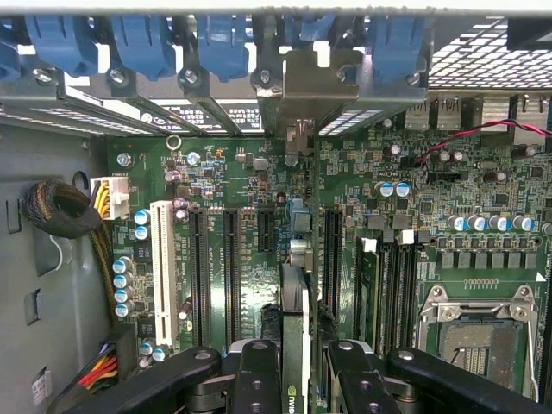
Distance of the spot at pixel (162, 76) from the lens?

3.5 in

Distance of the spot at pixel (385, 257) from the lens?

8.2 in

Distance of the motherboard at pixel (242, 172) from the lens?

8.0 in

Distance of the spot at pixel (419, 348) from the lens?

8.5 in

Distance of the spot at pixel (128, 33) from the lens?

3.0 in

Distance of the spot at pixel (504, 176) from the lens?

7.8 in

